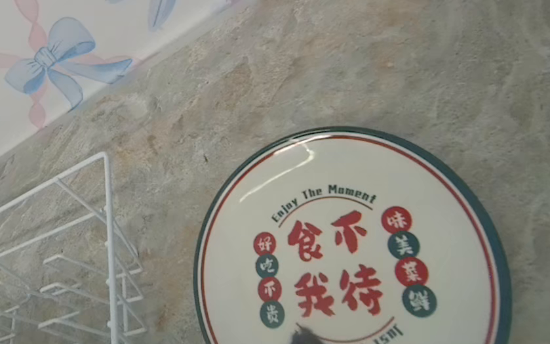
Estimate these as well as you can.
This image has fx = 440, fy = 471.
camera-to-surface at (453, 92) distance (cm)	38
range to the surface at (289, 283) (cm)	36
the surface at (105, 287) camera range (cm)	43
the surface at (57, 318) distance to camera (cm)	42
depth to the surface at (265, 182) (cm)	39
